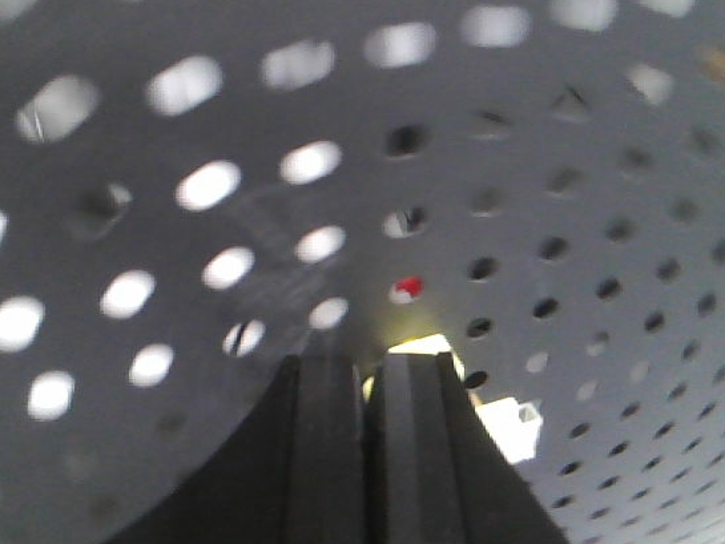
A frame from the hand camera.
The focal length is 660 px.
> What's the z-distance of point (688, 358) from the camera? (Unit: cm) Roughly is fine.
Approximately 17 centimetres.
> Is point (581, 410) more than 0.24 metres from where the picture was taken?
No.
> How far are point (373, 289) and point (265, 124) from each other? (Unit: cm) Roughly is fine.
Approximately 4 centimetres.
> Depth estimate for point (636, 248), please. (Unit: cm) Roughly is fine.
Approximately 14 centimetres.
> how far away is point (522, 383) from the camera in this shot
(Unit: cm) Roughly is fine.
Approximately 16 centimetres.
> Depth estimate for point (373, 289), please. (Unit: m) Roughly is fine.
Approximately 0.13 metres.
